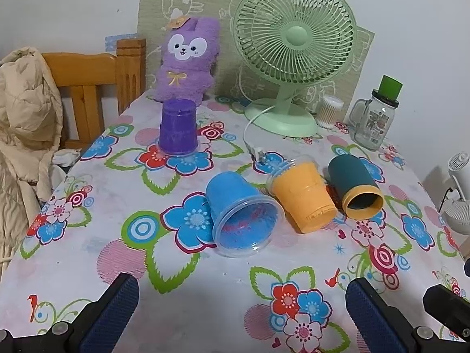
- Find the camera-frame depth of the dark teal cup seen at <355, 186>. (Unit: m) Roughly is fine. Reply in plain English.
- The depth of the dark teal cup seen at <355, 186> is 0.33 meters.
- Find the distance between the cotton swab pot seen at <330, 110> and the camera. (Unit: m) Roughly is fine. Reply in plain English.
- Looking through the camera, the cotton swab pot seen at <330, 110> is about 0.56 meters away.
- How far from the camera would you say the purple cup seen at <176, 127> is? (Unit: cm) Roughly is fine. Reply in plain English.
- The purple cup seen at <176, 127> is at a depth of 36 centimeters.
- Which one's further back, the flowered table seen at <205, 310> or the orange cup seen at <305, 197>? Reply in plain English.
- Out of the flowered table seen at <205, 310> and the orange cup seen at <305, 197>, the one further from the camera is the orange cup.
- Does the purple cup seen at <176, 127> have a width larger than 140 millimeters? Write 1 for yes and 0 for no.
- 0
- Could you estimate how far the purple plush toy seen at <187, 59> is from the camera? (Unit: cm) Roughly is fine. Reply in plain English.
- In camera coordinates, the purple plush toy seen at <187, 59> has a depth of 47 centimeters.
